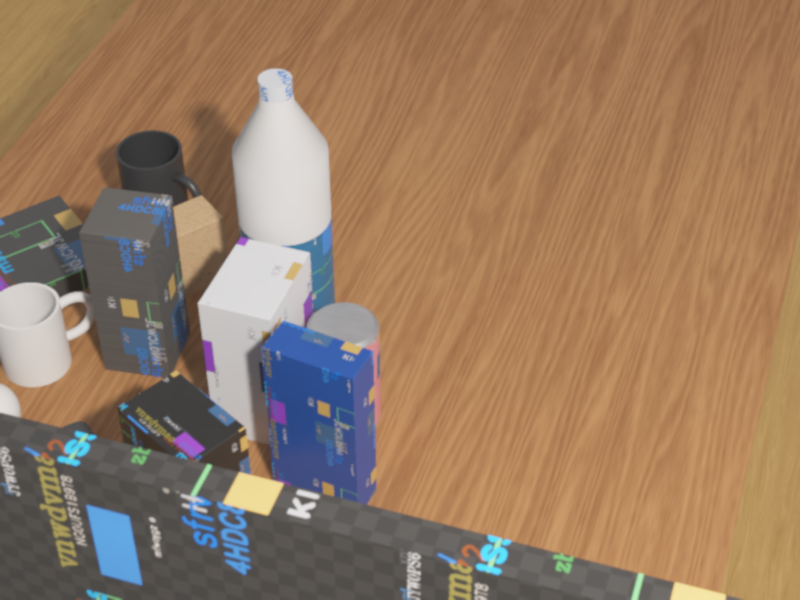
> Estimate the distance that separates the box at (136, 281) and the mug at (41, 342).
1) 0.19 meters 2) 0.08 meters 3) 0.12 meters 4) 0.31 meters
3) 0.12 meters
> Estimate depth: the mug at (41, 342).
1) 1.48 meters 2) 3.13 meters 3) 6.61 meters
1) 1.48 meters
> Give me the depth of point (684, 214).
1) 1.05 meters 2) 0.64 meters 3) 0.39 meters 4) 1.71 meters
4) 1.71 meters
